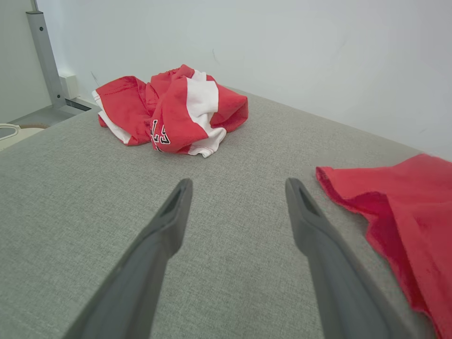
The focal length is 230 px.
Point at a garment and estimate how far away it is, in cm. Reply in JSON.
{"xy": [178, 112], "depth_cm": 25.3}
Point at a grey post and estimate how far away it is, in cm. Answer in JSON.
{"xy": [38, 26], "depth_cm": 62.9}
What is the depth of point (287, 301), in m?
0.174
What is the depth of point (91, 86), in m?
0.813
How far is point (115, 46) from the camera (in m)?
0.706
